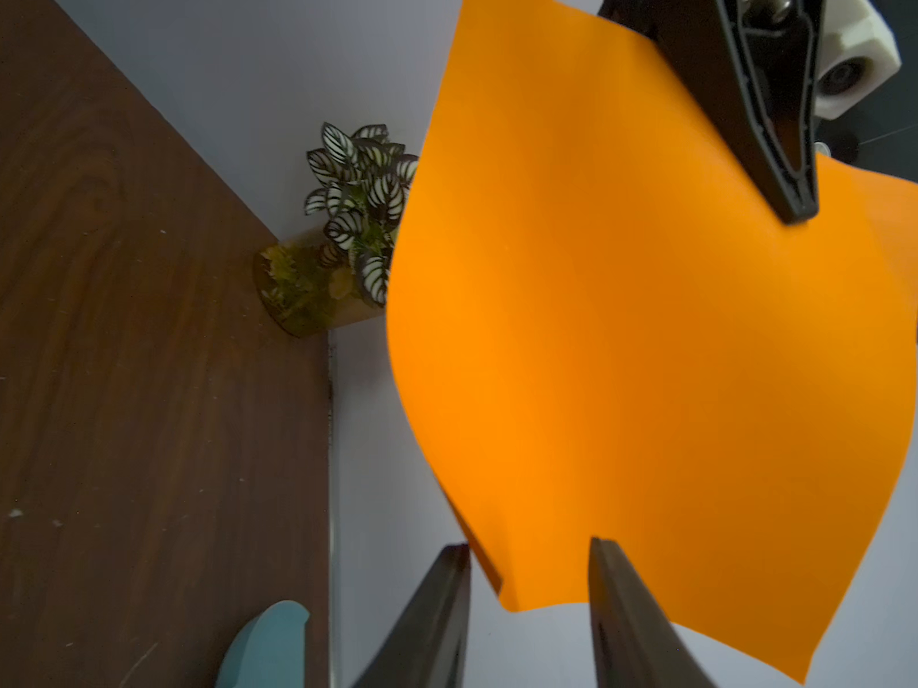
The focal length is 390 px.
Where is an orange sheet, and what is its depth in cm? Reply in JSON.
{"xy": [652, 354], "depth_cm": 12.2}
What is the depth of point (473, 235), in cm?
11.5
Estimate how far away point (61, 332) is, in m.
0.344
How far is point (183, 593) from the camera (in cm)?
36.7
